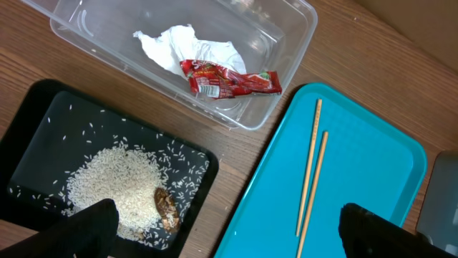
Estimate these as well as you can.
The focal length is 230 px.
For alignment with the rice seen at (119, 176), the direction of travel is left.
The fingertips would draw even with the rice seen at (119, 176) after a forward move of 20.9cm.
To line up with the black tray seen at (39, 155), the gripper must shift left.
